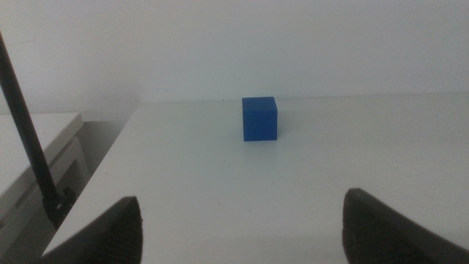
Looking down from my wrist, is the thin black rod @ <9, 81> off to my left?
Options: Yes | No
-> Yes
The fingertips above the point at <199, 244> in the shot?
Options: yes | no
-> yes
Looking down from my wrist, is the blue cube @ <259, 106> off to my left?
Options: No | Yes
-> No
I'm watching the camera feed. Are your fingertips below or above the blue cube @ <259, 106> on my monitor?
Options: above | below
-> below
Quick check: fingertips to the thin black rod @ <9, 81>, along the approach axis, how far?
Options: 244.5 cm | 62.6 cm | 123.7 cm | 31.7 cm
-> 31.7 cm
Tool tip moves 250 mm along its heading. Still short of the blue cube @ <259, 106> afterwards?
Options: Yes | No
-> Yes
